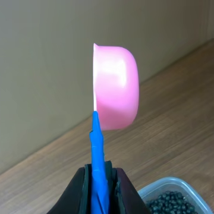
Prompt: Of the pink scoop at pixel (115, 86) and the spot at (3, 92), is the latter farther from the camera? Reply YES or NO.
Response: YES

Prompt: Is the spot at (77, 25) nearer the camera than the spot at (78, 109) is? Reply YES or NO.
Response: YES

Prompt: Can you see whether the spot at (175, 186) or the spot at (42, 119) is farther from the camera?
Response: the spot at (42, 119)

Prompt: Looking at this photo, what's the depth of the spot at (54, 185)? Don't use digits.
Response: nineteen inches

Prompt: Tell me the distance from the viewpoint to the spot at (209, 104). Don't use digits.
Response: twenty inches

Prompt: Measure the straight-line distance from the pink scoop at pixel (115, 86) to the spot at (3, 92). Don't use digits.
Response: fifteen inches

